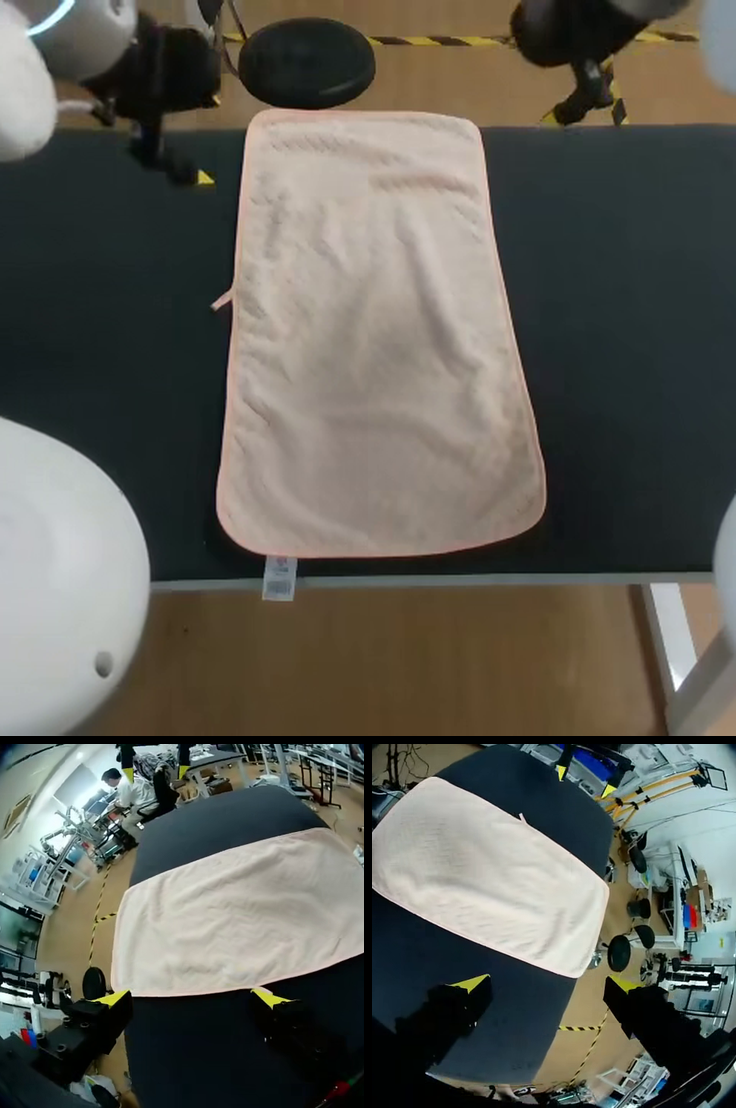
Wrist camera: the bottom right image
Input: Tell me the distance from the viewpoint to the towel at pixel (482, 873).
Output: 31.2 cm
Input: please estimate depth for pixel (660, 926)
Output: 260.3 cm
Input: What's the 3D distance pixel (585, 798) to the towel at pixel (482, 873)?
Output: 58.8 cm
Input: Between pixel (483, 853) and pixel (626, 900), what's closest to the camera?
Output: pixel (483, 853)
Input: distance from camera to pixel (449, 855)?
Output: 26.8 cm
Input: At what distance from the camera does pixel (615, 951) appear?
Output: 120.2 cm
